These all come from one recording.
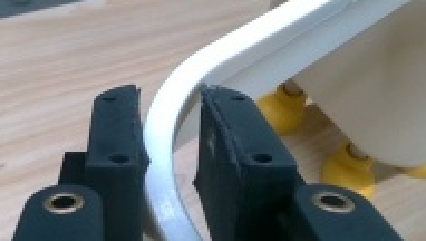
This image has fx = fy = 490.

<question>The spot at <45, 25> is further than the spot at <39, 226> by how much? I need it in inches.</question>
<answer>15.1 inches</answer>
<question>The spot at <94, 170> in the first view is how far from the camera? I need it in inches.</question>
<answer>2.9 inches</answer>
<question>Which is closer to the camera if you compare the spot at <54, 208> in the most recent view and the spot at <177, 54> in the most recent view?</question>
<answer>the spot at <54, 208> in the most recent view</answer>
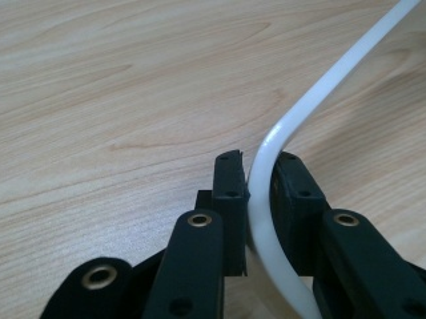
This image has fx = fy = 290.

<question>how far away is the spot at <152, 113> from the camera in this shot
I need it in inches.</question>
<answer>6.4 inches</answer>
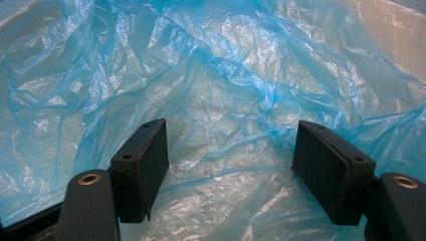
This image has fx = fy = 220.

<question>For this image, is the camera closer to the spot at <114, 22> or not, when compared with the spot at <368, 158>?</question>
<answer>no</answer>
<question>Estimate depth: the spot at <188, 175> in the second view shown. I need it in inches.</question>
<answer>5.5 inches</answer>
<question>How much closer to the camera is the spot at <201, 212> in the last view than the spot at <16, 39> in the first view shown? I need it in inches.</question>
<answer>12.6 inches</answer>
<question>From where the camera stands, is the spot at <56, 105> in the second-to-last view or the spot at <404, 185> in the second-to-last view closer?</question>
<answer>the spot at <404, 185> in the second-to-last view</answer>
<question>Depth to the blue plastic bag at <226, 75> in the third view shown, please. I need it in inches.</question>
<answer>5.3 inches</answer>
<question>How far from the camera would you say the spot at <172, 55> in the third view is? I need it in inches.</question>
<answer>5.6 inches</answer>
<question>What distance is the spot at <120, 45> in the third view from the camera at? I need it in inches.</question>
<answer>5.7 inches</answer>
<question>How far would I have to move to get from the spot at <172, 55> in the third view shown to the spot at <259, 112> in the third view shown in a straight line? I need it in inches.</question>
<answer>2.6 inches</answer>
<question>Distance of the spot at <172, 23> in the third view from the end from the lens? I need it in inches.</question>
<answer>18.9 inches</answer>
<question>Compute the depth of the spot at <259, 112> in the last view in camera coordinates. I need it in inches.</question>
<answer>5.1 inches</answer>
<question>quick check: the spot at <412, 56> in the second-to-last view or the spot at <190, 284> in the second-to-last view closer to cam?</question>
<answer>the spot at <190, 284> in the second-to-last view</answer>
